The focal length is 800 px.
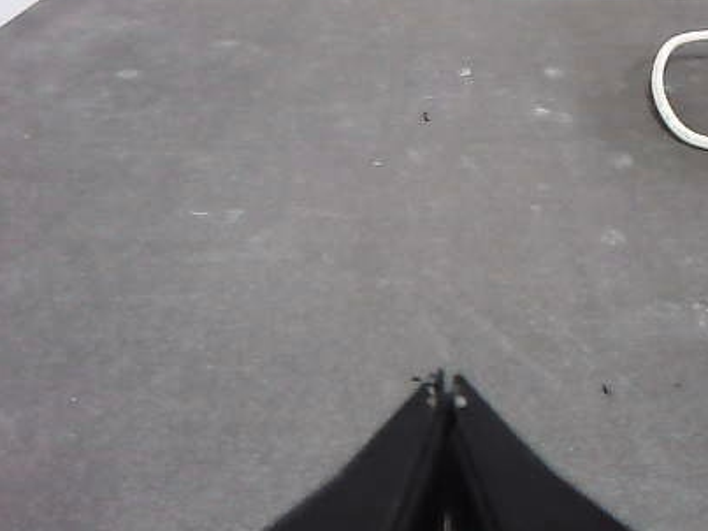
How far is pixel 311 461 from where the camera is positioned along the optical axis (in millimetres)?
278

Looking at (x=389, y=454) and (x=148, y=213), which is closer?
(x=389, y=454)

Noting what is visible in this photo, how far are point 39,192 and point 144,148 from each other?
0.211 feet

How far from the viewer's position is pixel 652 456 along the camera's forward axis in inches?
10.61

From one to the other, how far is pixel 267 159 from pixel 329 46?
18.8 centimetres

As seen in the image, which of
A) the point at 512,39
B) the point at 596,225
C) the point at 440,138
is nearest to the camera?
the point at 596,225

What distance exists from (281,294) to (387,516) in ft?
0.893

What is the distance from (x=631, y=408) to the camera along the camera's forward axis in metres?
0.288

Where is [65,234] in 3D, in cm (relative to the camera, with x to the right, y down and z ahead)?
(-13.7, -1.5, 40.4)

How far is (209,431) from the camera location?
0.293 meters

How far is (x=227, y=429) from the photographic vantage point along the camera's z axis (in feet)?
0.961

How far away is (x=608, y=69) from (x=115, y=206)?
35.5 centimetres

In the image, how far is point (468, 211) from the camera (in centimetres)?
40.6

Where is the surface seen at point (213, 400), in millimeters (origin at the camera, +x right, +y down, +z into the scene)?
(-51, 50, 305)

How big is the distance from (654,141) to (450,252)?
0.582 feet

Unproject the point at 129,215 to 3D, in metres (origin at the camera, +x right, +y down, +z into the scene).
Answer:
(-0.112, -0.025, 0.416)

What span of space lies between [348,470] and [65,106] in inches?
19.10

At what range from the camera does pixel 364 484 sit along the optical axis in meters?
0.094

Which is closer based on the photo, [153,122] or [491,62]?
[153,122]

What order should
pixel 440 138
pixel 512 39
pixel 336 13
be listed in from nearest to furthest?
pixel 440 138
pixel 512 39
pixel 336 13

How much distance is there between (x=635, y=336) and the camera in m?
0.320

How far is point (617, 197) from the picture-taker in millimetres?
413

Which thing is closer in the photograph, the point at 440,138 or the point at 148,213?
the point at 148,213
